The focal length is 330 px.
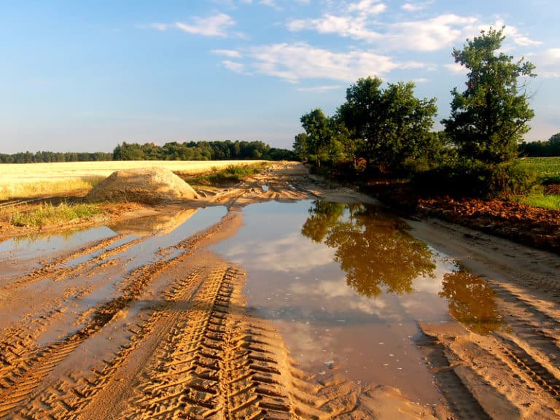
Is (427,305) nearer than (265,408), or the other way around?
(265,408)

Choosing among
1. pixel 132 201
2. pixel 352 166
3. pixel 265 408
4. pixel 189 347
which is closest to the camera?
pixel 265 408

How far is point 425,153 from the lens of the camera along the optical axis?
19.8 m

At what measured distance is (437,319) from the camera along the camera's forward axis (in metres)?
4.79

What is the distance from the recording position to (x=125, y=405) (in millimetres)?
2898

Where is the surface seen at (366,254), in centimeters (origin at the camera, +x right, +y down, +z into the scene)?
(211, 110, 818)

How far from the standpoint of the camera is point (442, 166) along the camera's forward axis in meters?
14.1

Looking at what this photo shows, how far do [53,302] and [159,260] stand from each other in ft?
8.19

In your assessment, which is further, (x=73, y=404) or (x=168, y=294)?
(x=168, y=294)

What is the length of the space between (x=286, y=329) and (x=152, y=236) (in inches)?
274

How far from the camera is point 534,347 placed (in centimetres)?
397

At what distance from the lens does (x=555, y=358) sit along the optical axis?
3.71 meters

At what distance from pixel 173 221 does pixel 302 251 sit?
6.37m

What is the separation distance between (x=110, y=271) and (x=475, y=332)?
643 cm

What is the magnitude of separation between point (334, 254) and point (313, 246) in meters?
0.85

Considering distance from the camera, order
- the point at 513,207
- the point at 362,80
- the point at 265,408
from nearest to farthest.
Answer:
the point at 265,408, the point at 513,207, the point at 362,80

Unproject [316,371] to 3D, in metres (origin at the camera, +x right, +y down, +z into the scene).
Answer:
(0.39, 1.73, 3.58)

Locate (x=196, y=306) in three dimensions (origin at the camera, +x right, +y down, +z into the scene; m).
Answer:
(-1.26, 1.46, 5.06)

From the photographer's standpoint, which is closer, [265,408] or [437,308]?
[265,408]

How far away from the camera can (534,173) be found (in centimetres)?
1205

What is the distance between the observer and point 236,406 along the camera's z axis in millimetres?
2936

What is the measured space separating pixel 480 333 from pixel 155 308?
4520 millimetres

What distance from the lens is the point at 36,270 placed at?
6742 mm
